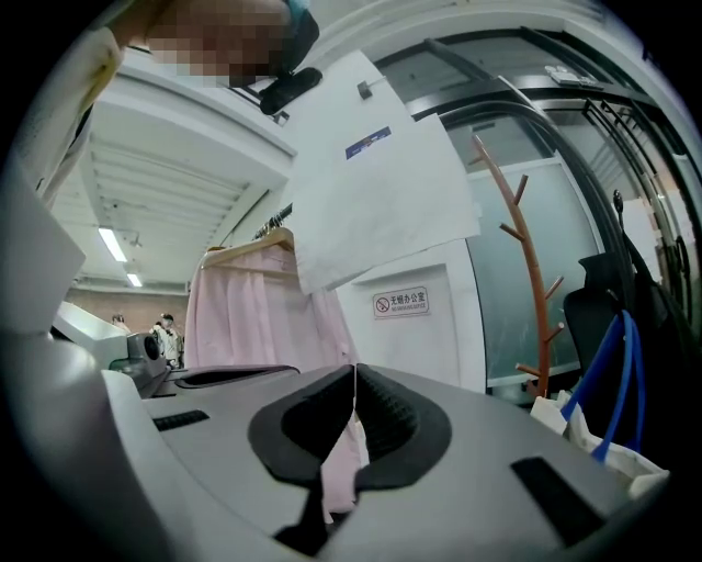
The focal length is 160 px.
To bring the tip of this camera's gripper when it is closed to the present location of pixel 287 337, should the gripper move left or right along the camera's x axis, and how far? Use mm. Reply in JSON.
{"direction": "left", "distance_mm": 178}

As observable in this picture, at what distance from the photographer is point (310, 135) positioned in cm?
115.8

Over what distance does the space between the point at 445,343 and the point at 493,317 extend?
435 mm

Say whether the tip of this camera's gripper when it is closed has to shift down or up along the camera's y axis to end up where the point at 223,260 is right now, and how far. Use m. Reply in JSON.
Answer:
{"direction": "up", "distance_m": 0.103}

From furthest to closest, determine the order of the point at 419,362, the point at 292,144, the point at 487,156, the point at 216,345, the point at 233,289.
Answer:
1. the point at 292,144
2. the point at 419,362
3. the point at 487,156
4. the point at 233,289
5. the point at 216,345

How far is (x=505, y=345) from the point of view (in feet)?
2.243

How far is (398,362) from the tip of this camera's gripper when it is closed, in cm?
65.6

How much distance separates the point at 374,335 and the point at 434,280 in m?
0.358

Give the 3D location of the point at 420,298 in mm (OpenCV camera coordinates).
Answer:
(260, 62, 640)

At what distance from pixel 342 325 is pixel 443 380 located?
1.508 feet

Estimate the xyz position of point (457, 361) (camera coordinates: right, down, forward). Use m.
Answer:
(0.386, 0.299, 0.535)

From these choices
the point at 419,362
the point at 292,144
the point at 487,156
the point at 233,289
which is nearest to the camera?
the point at 233,289

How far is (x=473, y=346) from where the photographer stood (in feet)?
1.668

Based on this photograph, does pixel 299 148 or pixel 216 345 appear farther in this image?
pixel 299 148

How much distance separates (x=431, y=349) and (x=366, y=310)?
0.330 meters

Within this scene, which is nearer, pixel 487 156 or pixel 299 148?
pixel 487 156

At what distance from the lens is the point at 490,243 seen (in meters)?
0.765

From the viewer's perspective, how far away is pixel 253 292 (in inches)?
14.54

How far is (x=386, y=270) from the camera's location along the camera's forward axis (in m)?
0.697

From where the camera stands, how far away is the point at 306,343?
472mm

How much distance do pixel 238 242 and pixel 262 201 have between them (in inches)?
26.29

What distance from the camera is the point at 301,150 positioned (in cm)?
121.4

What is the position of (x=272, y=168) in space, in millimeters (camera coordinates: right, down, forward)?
(-680, -932, 1116)

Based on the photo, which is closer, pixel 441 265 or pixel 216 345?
pixel 216 345

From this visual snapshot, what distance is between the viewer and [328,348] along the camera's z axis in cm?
53.3

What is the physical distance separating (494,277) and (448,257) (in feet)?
1.478

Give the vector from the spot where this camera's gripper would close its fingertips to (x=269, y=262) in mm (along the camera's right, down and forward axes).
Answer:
(-236, -108, 326)
